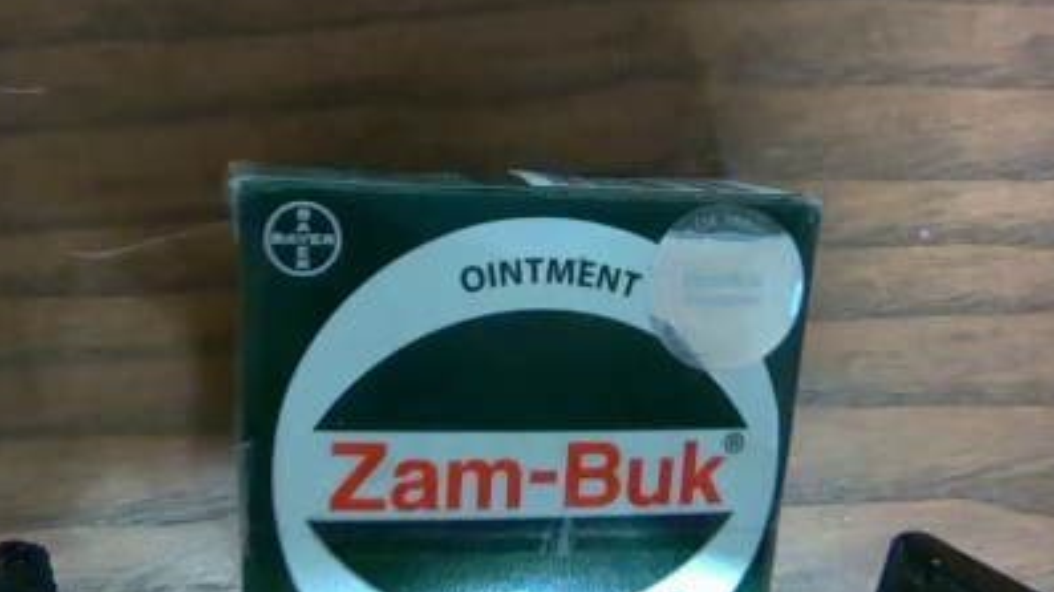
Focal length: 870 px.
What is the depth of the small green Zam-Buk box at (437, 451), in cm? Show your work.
Real span ≈ 5.9 cm
Edges: (242, 451), (787, 451)
Apparent span = 787 − 242 = 545 px
Distance = focal length × real span / apparent span = 870 × 5.9 / 545 = 9.4 cm
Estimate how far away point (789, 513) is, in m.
0.127
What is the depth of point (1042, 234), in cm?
12.3
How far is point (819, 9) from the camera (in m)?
0.114
